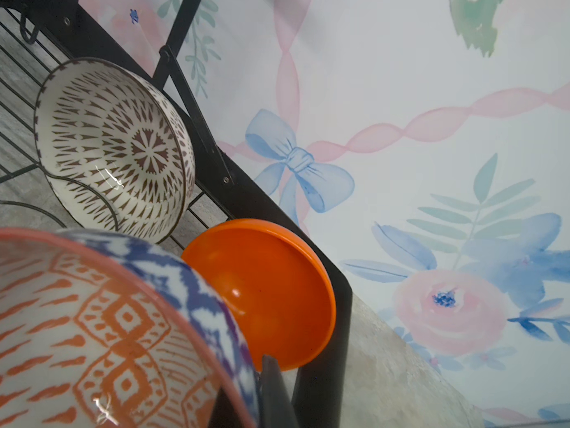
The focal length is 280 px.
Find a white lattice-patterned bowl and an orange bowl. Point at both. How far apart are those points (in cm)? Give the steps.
White lattice-patterned bowl: pixel (113, 141), depth: about 20.7 cm
Orange bowl: pixel (259, 264), depth: about 20.0 cm
Offset in the image plane: about 13.8 cm
Depth offset = 20.7 - 20.0 = 0.7 cm
Total distance = sqrt(offset in the image plane^2 + depth offset^2) = sqrt(13.8^2 + 0.7^2) = 13.8 cm
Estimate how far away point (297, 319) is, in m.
0.203
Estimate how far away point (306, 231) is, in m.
0.378
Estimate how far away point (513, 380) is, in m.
0.378
